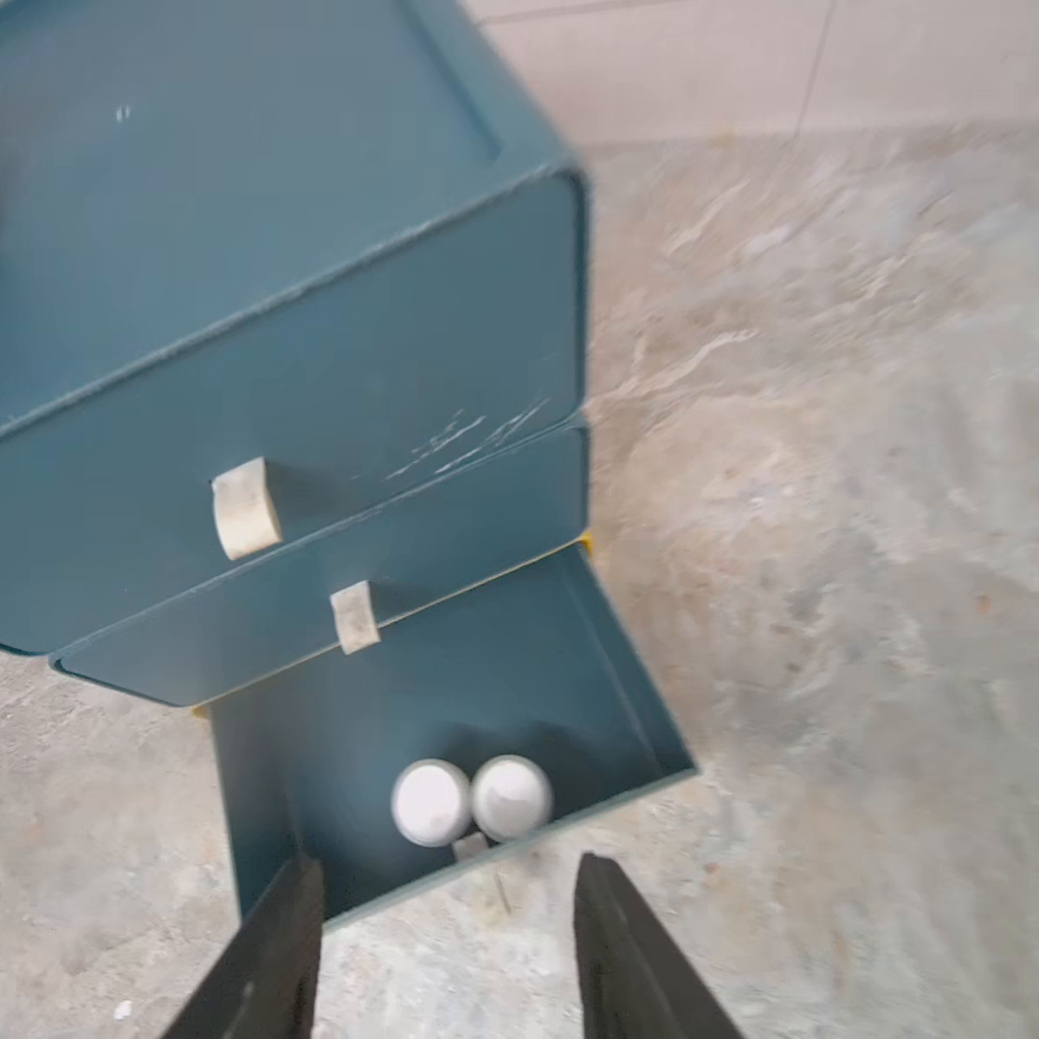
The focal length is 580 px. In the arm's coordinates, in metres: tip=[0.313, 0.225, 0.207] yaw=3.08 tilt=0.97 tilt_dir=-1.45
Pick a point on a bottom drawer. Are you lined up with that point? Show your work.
Bottom drawer: at (630, 693)
Going straight down, the gripper lands at: (564, 871)
Offset right in the picture ≈ 0.038 m
Offset up in the picture ≈ 0.069 m
Picture right, in the arm's axes = (cos(yaw), sin(yaw)) = (cos(3.08), sin(3.08)) = (-0.998, 0.062)
Picture up, in the arm's axes = (-sin(yaw), cos(yaw)) = (-0.062, -0.998)
Move = offset right · picture right + offset up · picture up = 0.038 · (-0.998, 0.062) + 0.069 · (-0.062, -0.998) = (-0.042, -0.067) m
Goal = tip + move = (0.313, 0.225) + (-0.042, -0.067) = (0.271, 0.158) m
Distance to move = √((-0.042)² + (-0.067)²) = 0.079 m
Lined up (within 0.02 m)? 0.079 ≥ 0.02, so no
